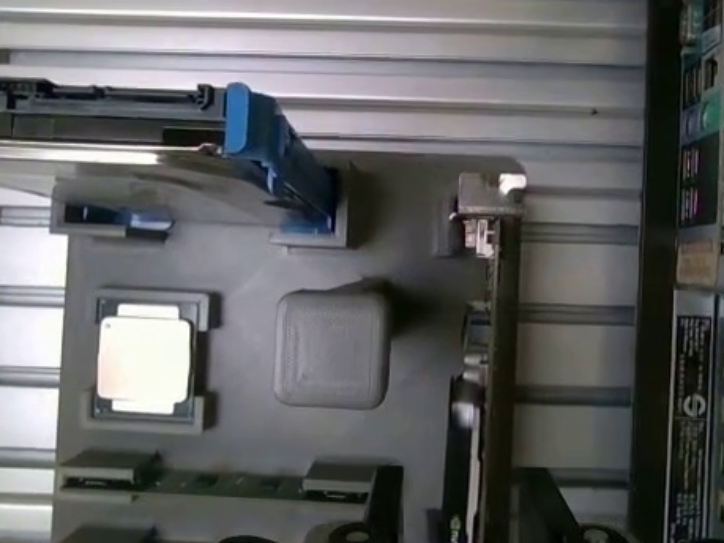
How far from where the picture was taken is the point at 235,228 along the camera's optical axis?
0.302 meters

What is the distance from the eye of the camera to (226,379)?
0.301m

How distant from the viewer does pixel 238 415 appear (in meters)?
0.301

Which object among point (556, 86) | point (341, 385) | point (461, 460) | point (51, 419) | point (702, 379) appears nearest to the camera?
point (341, 385)

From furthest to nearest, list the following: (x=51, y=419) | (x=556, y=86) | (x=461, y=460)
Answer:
(x=51, y=419) > (x=556, y=86) > (x=461, y=460)

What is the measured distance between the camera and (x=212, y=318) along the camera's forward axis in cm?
29.6

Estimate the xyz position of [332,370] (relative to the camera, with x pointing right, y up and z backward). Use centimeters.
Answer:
(-0.7, -2.5, -15.8)

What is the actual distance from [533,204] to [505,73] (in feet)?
0.217

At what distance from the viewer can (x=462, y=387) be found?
224 mm

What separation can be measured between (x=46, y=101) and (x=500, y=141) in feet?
0.671

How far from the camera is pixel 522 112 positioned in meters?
0.297

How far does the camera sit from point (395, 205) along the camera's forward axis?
0.974 feet

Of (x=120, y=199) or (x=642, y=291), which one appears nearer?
(x=120, y=199)

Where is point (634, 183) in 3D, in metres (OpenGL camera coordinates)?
(0.133, 0.043, -0.291)

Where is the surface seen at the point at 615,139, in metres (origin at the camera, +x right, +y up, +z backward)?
(0.124, 0.064, -0.292)

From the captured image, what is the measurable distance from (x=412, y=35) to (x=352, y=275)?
0.400 ft

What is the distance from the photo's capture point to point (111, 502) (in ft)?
0.931

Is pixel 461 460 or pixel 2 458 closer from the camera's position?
pixel 461 460

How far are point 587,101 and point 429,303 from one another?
0.412 ft

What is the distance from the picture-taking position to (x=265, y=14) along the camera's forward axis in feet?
1.013

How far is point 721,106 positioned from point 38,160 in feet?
0.783

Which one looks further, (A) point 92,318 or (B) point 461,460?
(A) point 92,318

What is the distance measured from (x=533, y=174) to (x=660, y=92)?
0.223 ft
